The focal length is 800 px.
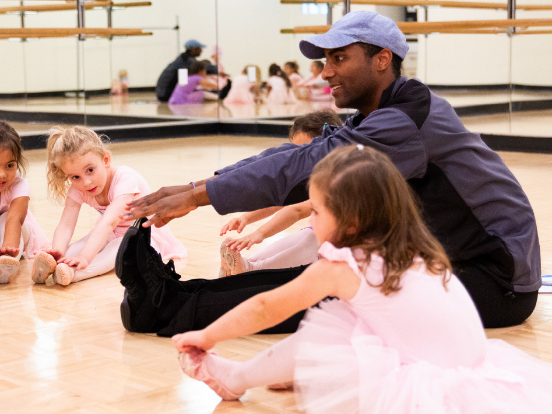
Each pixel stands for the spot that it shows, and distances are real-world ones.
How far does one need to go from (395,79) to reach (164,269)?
2.28 feet

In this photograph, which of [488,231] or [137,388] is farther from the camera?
[488,231]

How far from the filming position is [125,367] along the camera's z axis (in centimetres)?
168

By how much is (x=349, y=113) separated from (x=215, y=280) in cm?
485

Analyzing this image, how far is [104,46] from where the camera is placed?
7.25m

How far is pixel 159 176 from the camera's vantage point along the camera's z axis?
469 centimetres

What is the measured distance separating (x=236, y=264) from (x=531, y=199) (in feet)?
6.63

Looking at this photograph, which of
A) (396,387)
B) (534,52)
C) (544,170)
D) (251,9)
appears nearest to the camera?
(396,387)

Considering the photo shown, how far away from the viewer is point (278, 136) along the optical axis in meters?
7.20

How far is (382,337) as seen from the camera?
1.34 meters

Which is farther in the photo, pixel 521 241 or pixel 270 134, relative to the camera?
pixel 270 134

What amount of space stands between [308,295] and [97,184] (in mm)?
1418

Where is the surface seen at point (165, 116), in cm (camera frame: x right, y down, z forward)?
(-105, -87, 764)

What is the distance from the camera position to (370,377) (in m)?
1.26

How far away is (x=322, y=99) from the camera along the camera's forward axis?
760cm

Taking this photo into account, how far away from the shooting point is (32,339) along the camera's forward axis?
1.87 metres

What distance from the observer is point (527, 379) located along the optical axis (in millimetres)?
1346

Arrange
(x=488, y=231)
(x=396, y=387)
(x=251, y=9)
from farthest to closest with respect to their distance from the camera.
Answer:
(x=251, y=9) → (x=488, y=231) → (x=396, y=387)

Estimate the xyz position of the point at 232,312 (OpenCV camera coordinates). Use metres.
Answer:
(-0.07, 0.18, 1.36)

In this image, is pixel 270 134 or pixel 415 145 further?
pixel 270 134

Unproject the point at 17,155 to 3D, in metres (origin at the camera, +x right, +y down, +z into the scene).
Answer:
(-0.86, -0.17, 2.65)

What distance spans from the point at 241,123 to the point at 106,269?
16.6ft

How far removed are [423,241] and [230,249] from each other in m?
0.92
